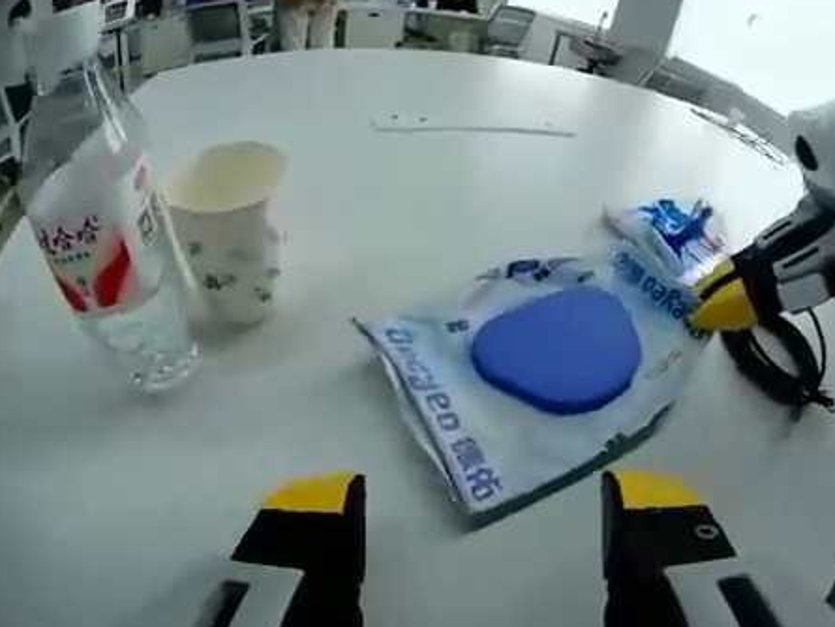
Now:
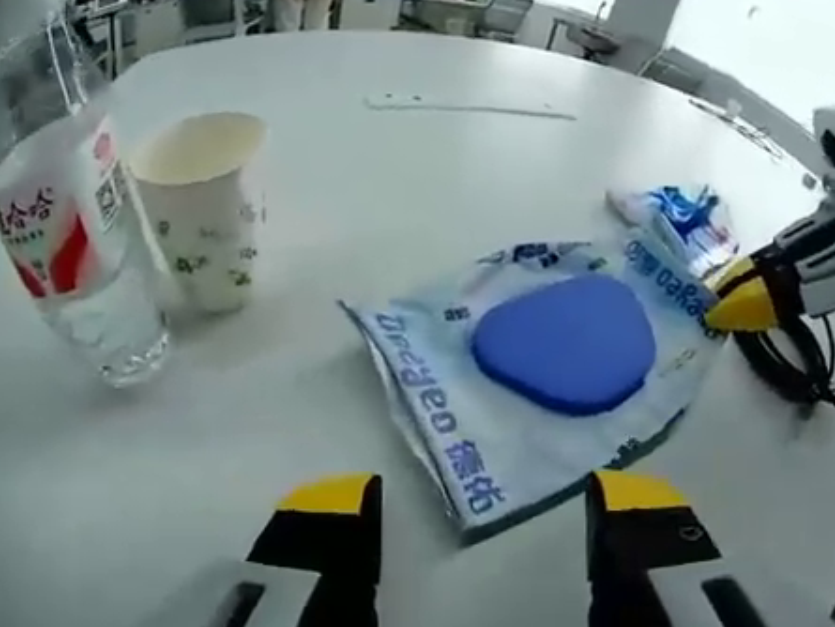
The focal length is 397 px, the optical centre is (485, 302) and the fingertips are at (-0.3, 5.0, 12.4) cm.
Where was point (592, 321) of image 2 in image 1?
[580, 329]
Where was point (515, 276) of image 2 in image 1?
[509, 291]
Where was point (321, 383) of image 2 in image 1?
[336, 390]
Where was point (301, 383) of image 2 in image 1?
[317, 390]
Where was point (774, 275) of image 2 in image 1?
[752, 275]
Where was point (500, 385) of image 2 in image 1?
[497, 389]
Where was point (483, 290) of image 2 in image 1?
[480, 304]
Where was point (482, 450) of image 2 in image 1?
[482, 445]
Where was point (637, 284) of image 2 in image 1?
[624, 293]
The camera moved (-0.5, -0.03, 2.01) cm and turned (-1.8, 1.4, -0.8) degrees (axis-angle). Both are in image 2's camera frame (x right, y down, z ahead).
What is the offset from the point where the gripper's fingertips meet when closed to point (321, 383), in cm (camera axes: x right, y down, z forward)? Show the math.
Match in image 1: (336, 390)
Lens distortion: small
Corrected for the turn = (336, 390) rotated by (1.8, -1.4, 0.8) degrees = (325, 376)
Disparity in y = 376 - 383 = -7 px, too small to triangulate
Depth ≈ 15.3 cm
Right of the camera ≈ -6.8 cm
Down from the camera ≈ 3.4 cm
Offset = (right, down, depth) - fingertips = (-6.8, 3.4, 15.3) - (-0.3, 5.0, 12.4) = (-6.5, -1.6, 2.9) cm
Between the fingers? no
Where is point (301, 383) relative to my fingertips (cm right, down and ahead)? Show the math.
Match in image 1: (317, 390)
Lens distortion: too large to triangulate
Depth ≈ 15.0 cm
Right of the camera ≈ -7.7 cm
Down from the camera ≈ 3.4 cm
Offset = (right, down, depth) - fingertips = (-7.7, 3.4, 15.0) - (-0.3, 5.0, 12.4) = (-7.4, -1.6, 2.6) cm
Between the fingers? no
